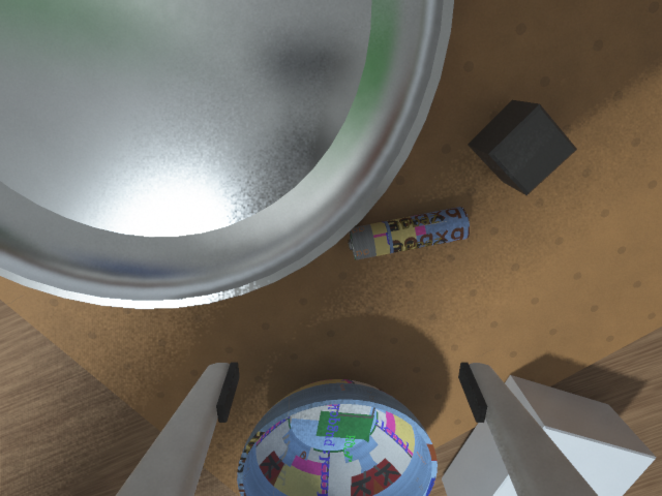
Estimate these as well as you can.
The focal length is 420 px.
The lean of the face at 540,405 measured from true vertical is 0°.
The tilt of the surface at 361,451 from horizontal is 47°.
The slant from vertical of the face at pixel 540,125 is 90°.
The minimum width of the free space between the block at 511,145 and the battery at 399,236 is 19 millimetres.
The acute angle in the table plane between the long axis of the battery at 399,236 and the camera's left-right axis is 10°.
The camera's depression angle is 67°.
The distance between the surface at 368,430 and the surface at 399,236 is 119 millimetres.
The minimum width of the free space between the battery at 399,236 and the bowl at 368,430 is 56 millimetres.
